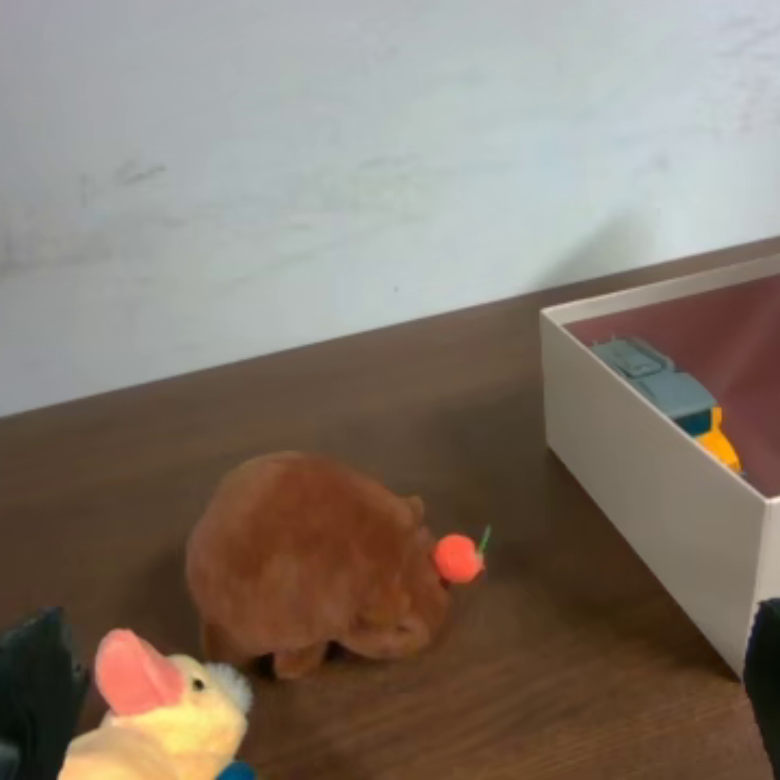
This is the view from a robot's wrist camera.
Q1. Can you tell me if the yellow plush located at <170, 733> is right or left of the brown plush located at <310, 544> in this shot?
A1. Left.

Q2. Is the brown plush located at <310, 544> wider than a width of 24 cm? True or false?
A2. False.

Q3. Which way, up or down in the image, would the yellow plush located at <170, 733> have to slide to end up at the brown plush located at <310, 544>?
A3. Up.

